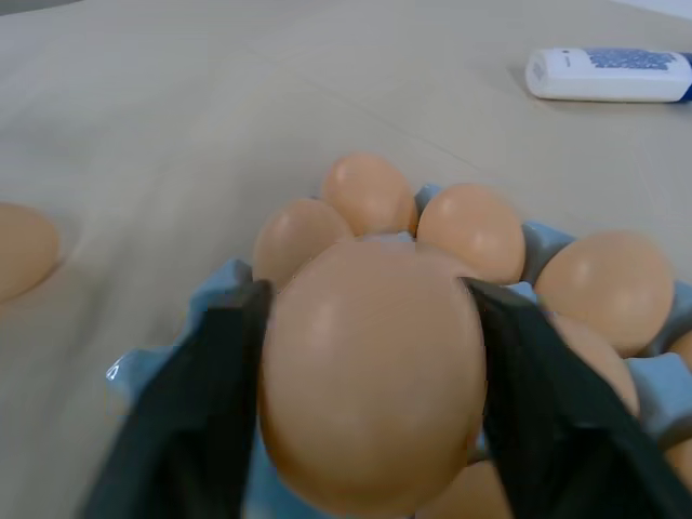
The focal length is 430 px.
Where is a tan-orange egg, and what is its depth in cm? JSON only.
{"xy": [373, 384], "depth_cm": 6.9}
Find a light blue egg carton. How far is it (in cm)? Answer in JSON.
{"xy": [662, 377], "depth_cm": 12.8}
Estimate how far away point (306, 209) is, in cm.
16.6
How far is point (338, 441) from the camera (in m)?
0.068
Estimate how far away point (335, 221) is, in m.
0.170
